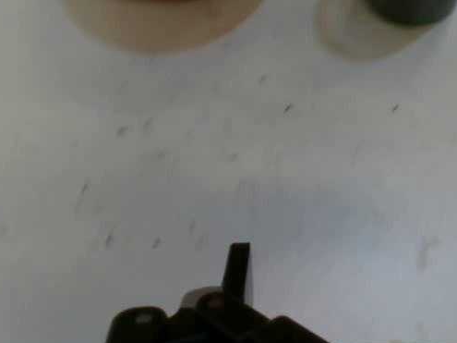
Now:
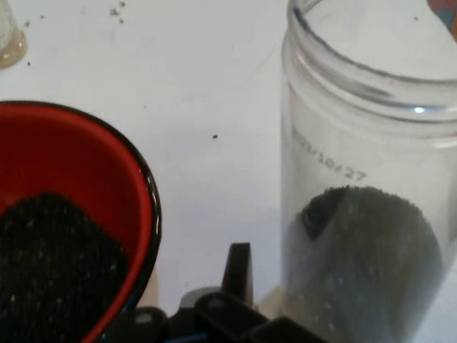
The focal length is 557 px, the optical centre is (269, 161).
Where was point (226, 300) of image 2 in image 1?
on the gripper
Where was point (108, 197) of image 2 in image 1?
out of view
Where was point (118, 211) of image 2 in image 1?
out of view
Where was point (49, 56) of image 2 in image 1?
out of view
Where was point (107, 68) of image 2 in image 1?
out of view
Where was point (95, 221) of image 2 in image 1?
out of view
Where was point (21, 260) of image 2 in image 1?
out of view
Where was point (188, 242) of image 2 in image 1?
out of view
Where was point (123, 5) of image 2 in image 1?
out of view
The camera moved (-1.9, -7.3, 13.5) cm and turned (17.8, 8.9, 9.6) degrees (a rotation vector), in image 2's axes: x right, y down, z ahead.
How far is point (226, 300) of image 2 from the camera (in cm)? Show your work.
In image 1: it moves with the camera, so can't triangulate
Depth by eye ≈ 13.1 cm
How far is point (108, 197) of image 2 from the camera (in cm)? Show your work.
In image 1: out of view, so can't triangulate
Depth by eye ≈ 27.8 cm
